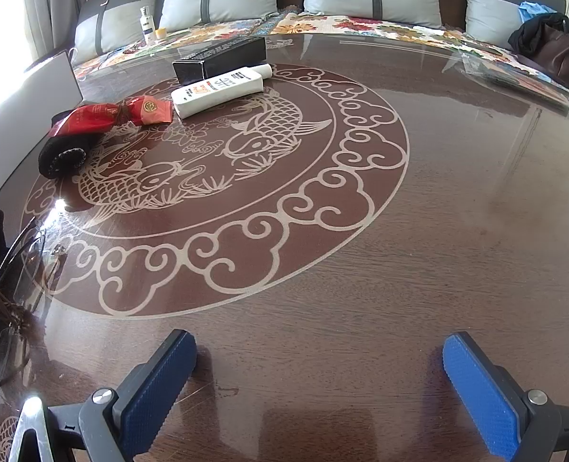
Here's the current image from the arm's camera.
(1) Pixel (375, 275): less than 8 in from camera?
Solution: Yes
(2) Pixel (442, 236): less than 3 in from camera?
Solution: No
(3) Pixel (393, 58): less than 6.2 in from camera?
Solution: No
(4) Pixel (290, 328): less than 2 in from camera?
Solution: No
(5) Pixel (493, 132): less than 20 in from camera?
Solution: Yes
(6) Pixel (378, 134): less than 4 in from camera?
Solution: No
